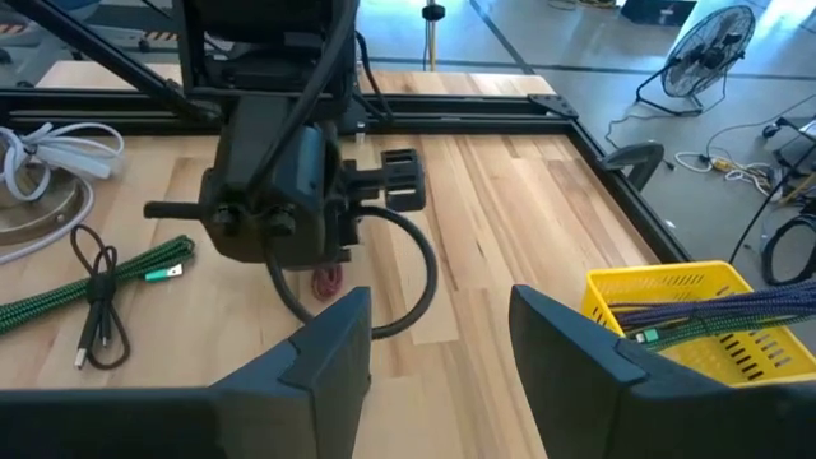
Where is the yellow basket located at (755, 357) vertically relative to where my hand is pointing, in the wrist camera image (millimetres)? Estimate: 172 millimetres down.
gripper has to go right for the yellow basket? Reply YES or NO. YES
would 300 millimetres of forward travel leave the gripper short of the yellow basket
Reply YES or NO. NO
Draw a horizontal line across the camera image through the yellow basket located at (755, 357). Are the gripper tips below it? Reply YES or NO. NO.
